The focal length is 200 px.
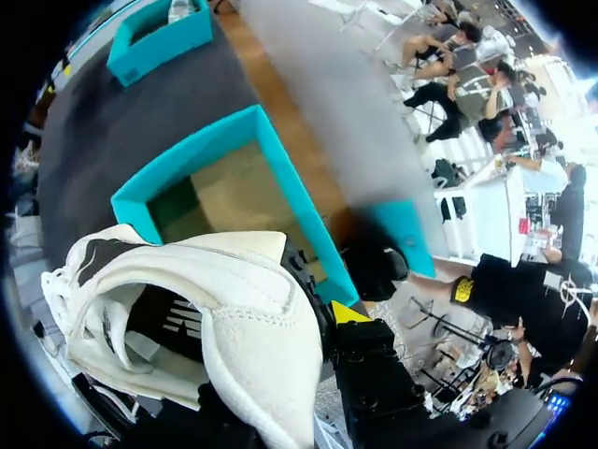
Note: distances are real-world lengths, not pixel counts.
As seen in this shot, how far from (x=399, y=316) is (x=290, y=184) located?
1.689 meters

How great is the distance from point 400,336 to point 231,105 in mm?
2071

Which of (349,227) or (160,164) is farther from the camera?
(349,227)

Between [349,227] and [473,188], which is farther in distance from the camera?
[349,227]

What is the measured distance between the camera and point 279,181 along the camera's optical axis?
1.299 feet

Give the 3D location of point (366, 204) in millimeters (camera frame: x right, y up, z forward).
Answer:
(296, 139, 1040)

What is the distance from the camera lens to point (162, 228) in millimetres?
335

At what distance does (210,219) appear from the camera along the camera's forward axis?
14.53 inches

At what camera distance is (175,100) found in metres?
0.320

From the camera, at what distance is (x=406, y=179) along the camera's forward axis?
67.2cm

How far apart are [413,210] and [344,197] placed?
1.736 ft

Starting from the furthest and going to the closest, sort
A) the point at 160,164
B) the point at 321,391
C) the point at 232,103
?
the point at 321,391, the point at 232,103, the point at 160,164

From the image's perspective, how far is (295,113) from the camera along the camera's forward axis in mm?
1083

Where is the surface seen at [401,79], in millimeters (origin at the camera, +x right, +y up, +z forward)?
(873, 1483, 1363)

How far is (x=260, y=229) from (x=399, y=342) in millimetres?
1892

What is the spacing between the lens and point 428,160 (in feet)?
4.655

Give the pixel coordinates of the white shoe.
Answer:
(215, 310)

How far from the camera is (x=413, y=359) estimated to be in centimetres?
169.2
